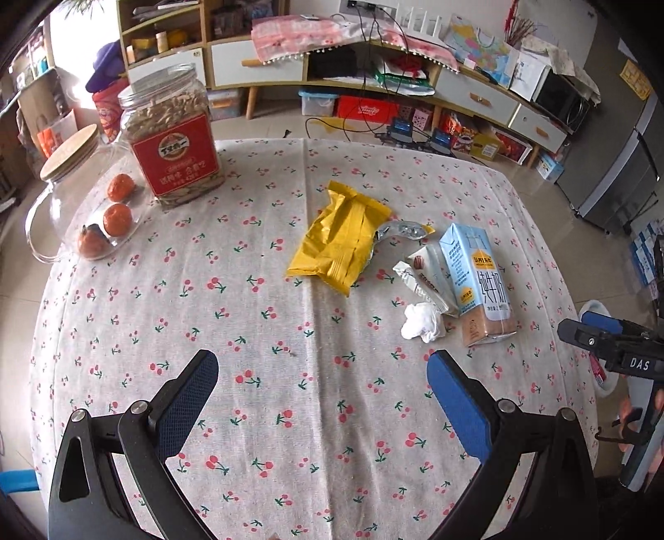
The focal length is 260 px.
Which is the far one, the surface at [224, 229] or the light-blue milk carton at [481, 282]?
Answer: The surface at [224, 229]
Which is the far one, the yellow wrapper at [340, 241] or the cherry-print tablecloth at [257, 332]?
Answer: The yellow wrapper
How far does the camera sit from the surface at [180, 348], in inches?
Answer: About 7.2 in
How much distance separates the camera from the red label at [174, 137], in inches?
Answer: About 7.4 in
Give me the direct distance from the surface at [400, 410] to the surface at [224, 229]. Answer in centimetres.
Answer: About 23.5 cm
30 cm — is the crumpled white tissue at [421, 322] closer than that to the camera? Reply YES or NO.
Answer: YES
